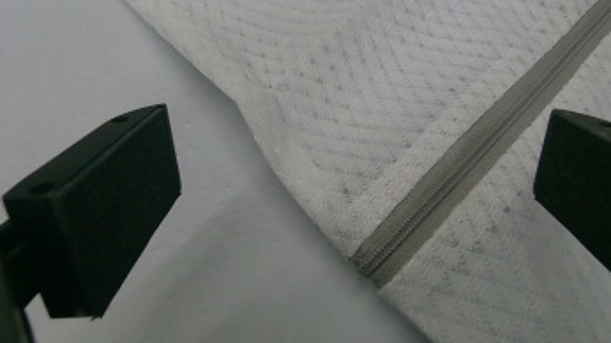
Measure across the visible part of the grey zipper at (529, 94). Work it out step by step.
Real span: about 1.3 cm
Edge pixels: (516, 82), (544, 107)
Apparent span = sqrt((544 - 516)^2 + (107 - 82)^2) = 38 px
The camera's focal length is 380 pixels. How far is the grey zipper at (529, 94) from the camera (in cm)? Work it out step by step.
Depth = focal length * real span / apparent span = 380 * 1.3 / 38 = 13.0 cm
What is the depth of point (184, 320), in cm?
11.4
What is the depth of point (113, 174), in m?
0.070
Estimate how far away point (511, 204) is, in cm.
12.4
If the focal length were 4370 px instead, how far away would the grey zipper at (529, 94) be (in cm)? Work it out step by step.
Depth = focal length * real span / apparent span = 4370 * 1.3 / 38 = 149.5 cm
